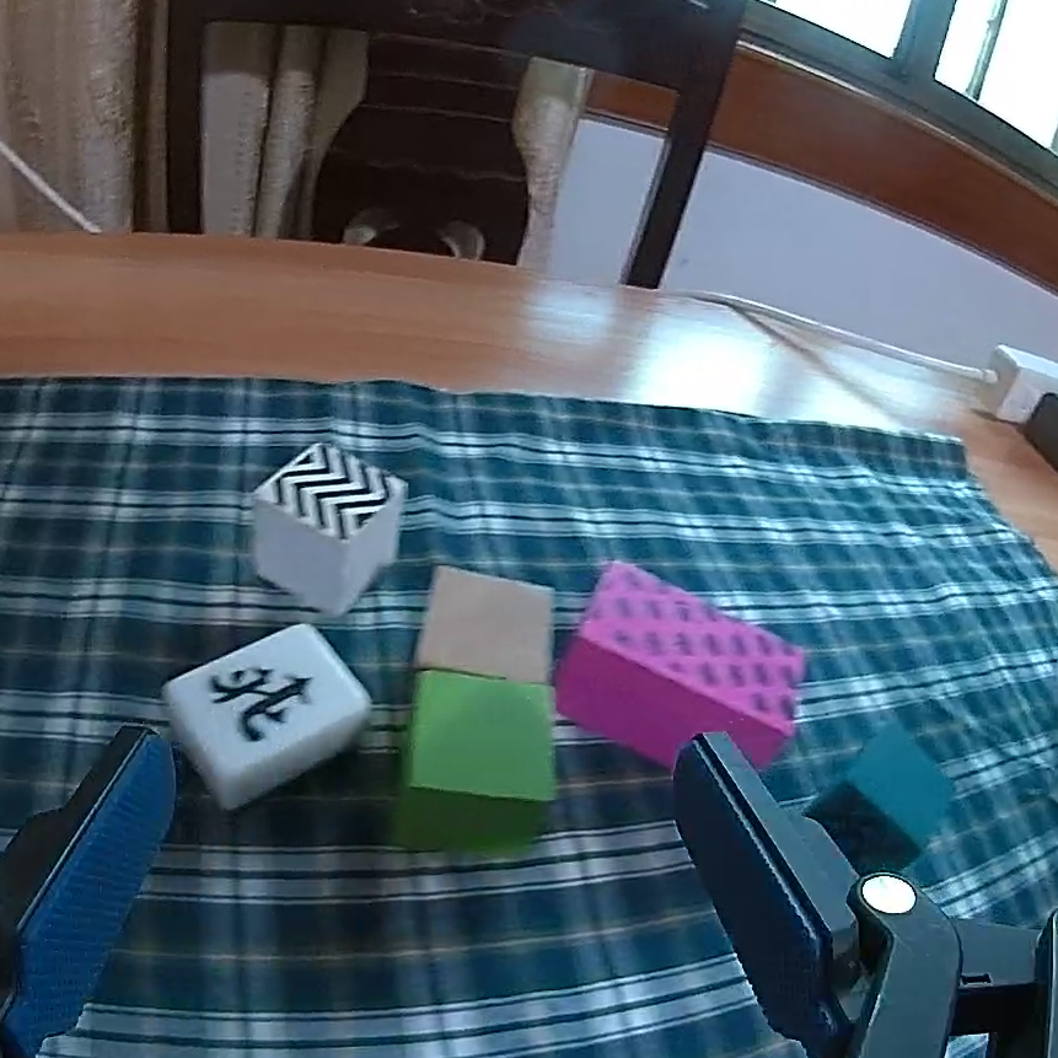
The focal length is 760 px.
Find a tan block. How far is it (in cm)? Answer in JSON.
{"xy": [489, 628], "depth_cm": 17.4}
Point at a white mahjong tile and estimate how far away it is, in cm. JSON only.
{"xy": [268, 708], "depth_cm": 16.0}
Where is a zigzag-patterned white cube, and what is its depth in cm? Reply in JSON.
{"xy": [329, 524], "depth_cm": 19.0}
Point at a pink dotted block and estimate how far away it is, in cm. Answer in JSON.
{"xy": [683, 665], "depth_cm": 17.2}
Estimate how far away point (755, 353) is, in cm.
39.7
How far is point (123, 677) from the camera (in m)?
0.179
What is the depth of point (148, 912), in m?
0.138
